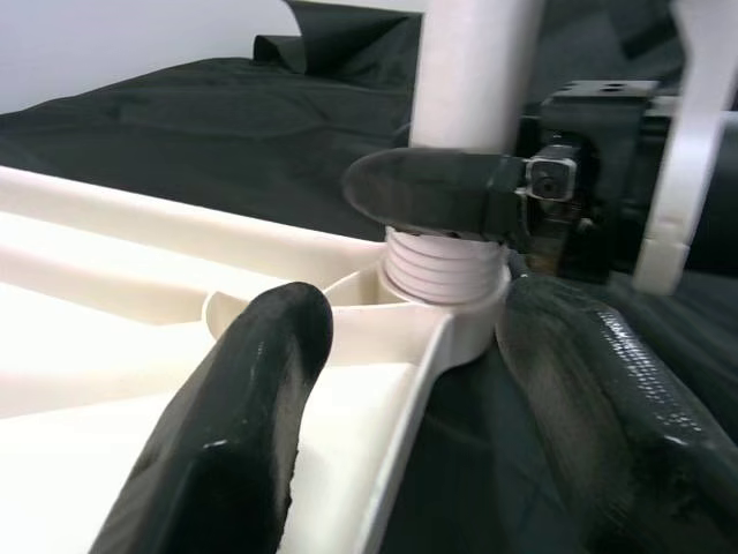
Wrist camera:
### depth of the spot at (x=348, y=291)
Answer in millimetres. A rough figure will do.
204

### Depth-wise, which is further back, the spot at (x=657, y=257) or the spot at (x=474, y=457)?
spot at (x=474, y=457)

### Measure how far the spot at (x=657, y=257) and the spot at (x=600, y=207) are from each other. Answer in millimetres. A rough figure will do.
21

